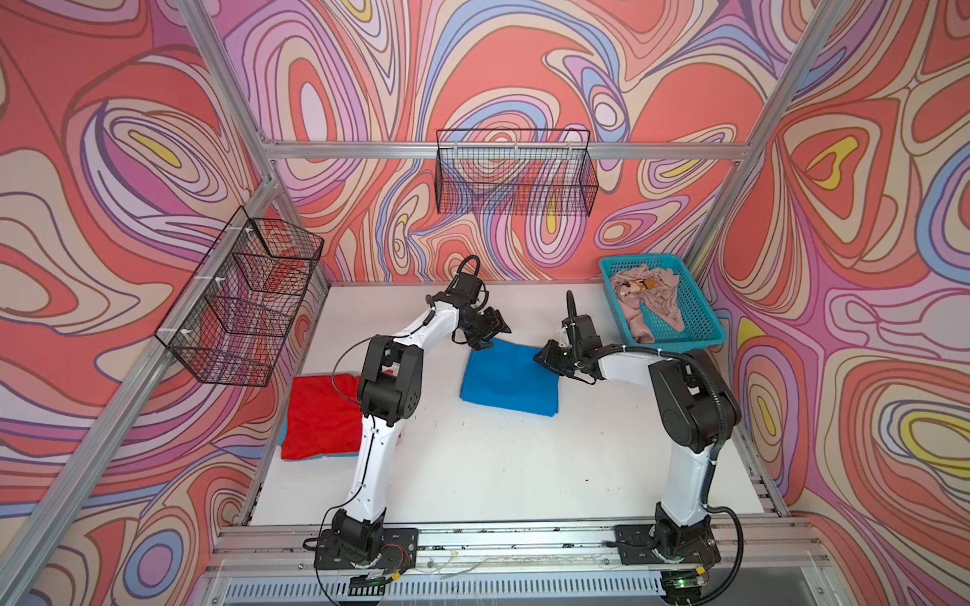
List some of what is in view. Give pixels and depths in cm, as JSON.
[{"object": "beige t shirt", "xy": [657, 289], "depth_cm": 117.8}, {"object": "aluminium horizontal back bar", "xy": [272, 151], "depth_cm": 90.7}, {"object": "teal plastic laundry basket", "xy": [659, 304], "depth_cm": 117.5}, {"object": "aluminium frame corner post", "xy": [825, 14], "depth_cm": 72.0}, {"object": "aluminium left frame post", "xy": [150, 369], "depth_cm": 58.5}, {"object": "aluminium base rail", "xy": [455, 565], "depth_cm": 73.8}]
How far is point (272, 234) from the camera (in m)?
0.972
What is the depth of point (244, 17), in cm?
73.1
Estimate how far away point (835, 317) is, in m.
0.713
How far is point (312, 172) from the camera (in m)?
0.975
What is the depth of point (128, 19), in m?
0.582
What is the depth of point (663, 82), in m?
0.840
